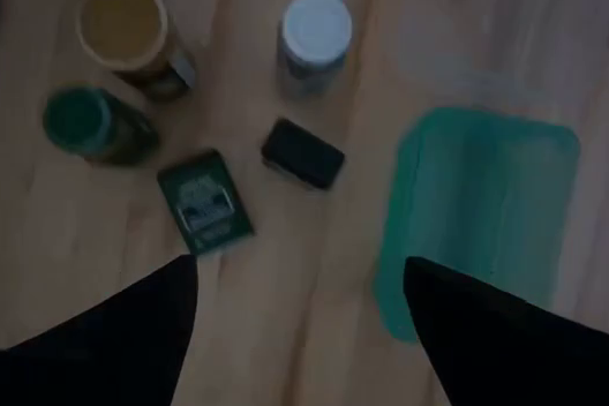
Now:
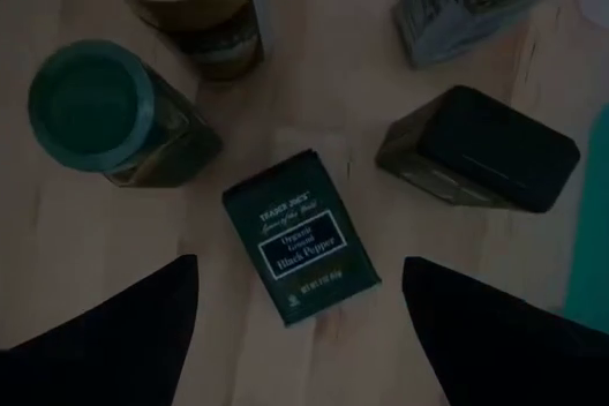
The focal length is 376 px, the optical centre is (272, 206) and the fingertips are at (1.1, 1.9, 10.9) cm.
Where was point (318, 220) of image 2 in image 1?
[217, 196]
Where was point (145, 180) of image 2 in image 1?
[106, 161]
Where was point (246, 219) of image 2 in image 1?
[171, 192]
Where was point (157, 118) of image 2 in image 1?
[112, 127]
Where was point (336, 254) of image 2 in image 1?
[226, 217]
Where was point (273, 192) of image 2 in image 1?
[189, 176]
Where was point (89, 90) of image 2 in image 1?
[76, 110]
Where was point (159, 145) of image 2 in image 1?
[114, 142]
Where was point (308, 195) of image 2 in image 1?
[211, 179]
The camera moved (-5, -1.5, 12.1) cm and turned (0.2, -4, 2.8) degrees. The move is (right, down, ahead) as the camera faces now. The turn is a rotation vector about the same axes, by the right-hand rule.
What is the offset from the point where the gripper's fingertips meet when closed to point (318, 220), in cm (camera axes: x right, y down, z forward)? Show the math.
Match in image 1: (217, 196)
Lens distortion: small
With the camera's turn undone = (217, 196) rotated by (-0.2, 4, -2.8) degrees = (243, 199)
Parallax in x = 243 - 318 = -75 px
Pixels from centre = 243 - 272 = -29 px
Depth = (focal length * move right - pixels from centre * move ahead) / parallax = (376 * (-5) - (-29) * 12.1) / (-75) = (-1880 - (-350.9)) / (-75) = -1529.1 / (-75) = 20.4 cm
Right of the camera = (x - centre x) * depth / focal length = (318 - 272) * 20.4 / 376 = 2.5 cm
Down from the camera = (y - centre y) * depth / focal length = (220 - 206) * 20.4 / 376 = 0.8 cm
From the fingertips = (right, down, depth) - fingertips = (2.5, 0.8, 20.4) - (1.1, 1.9, 10.9) = (1.4, -1.1, 9.5) cm
Between the fingers? no
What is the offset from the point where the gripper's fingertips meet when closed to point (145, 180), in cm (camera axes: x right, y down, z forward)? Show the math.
Match in image 1: (106, 161)
Lens distortion: small, but the parallax is too slight for a reliable depth
Depth: about 16.9 cm
Right of the camera = (x - centre x) * depth / focal length = (145 - 272) * 16.9 / 376 = -5.7 cm
Down from the camera = (y - centre y) * depth / focal length = (180 - 206) * 16.9 / 376 = -1.2 cm
From the fingertips = (right, down, depth) - fingertips = (-5.7, -1.2, 16.9) - (1.1, 1.9, 10.9) = (-6.8, -3.1, 6.0) cm
Between the fingers? no
